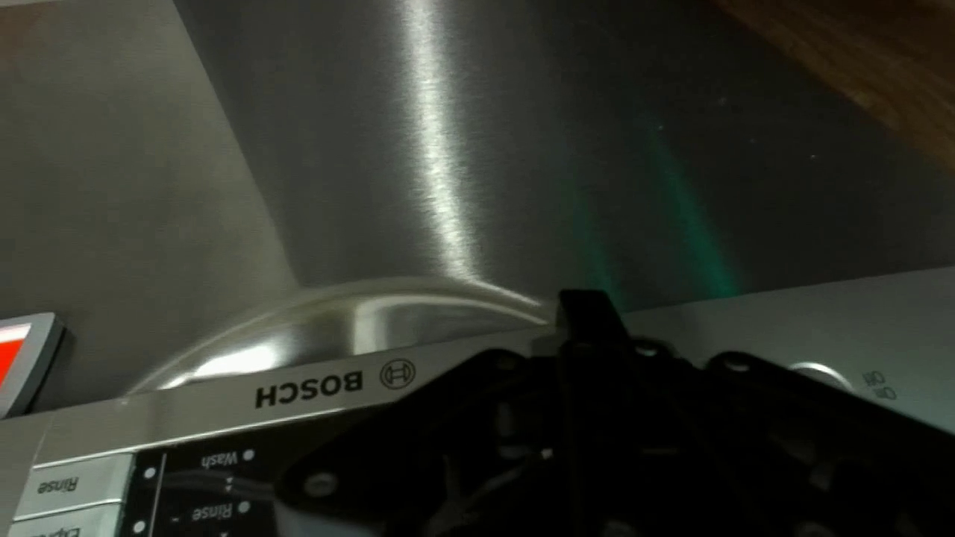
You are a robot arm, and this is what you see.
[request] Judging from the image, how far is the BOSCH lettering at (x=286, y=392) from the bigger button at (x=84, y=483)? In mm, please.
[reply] 60 millimetres
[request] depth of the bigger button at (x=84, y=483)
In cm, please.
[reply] 15.9 centimetres
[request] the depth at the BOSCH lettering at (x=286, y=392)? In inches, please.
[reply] 6.9 inches
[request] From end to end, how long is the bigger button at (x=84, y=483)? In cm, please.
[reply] 3.0 centimetres
